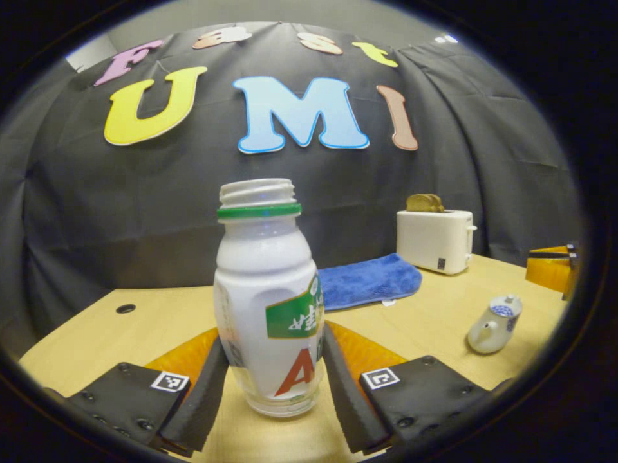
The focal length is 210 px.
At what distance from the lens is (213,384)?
0.217 feet

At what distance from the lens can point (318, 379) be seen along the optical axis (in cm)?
11.2

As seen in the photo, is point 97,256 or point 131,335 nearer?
point 131,335

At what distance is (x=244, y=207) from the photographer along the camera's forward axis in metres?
0.09

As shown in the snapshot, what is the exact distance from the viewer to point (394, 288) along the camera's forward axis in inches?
15.86

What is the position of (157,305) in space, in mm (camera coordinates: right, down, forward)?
(-362, 212, 373)

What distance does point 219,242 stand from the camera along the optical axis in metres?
0.49

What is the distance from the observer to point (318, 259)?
583 mm

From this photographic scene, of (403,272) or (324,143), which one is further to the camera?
(324,143)

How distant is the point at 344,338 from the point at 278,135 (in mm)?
548

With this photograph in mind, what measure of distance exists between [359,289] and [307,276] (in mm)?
337

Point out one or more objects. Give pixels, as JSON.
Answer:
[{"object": "uncapped white water bottle", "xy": [263, 270]}, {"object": "white teapot", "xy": [494, 316]}]

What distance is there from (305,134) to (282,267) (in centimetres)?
54.7

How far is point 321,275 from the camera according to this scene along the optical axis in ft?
1.60

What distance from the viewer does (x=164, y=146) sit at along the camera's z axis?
0.41 meters

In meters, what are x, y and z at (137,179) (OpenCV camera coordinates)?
(-0.452, -0.168, 0.395)

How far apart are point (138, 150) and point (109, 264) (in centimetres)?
40.6

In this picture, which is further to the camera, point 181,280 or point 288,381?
point 181,280
